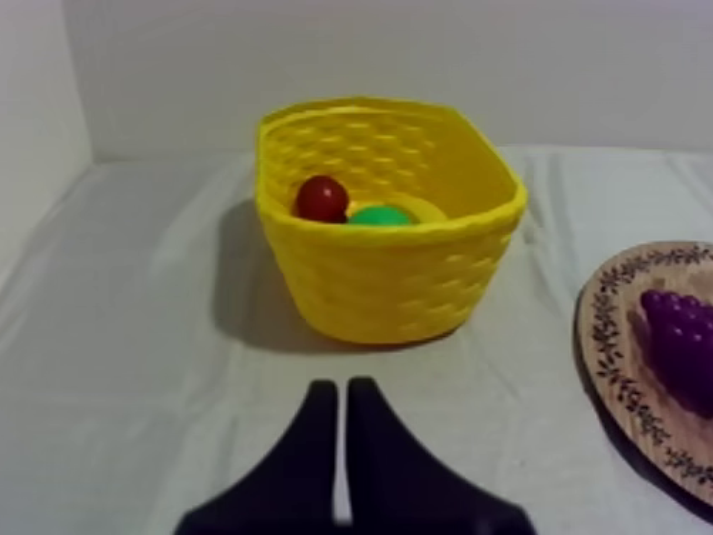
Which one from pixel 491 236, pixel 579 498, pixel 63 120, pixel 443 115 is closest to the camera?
pixel 579 498

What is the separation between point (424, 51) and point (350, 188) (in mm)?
217

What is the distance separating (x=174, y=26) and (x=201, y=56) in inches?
2.11

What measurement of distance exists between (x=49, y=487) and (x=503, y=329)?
13.84 inches

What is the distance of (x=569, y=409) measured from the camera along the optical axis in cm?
34.6

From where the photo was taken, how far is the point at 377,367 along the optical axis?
393 millimetres

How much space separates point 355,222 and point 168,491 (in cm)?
24.9

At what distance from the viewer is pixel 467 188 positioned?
474 millimetres

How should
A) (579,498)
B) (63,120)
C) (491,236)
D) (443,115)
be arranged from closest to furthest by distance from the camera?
(579,498) < (491,236) < (443,115) < (63,120)

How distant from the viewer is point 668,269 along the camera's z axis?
1.532 feet

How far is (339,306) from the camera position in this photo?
1.250 ft

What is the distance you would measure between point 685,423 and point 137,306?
1.466 ft

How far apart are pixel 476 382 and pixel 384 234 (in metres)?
0.127

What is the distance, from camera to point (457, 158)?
1.612 ft

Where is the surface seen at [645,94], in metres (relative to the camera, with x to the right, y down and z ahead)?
(0.398, -0.236, 0.654)

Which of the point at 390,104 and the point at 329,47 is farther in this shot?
the point at 329,47

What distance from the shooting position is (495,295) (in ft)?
1.482

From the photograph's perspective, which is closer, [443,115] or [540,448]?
[540,448]

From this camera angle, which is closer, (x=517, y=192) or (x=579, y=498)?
(x=579, y=498)

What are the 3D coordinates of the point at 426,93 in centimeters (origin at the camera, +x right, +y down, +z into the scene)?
(8.9, -21.9, 66.6)

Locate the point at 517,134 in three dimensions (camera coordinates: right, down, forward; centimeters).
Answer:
(21.3, -17.5, 69.1)

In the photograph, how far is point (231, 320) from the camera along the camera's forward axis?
1.441 feet

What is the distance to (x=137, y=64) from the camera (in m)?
0.641
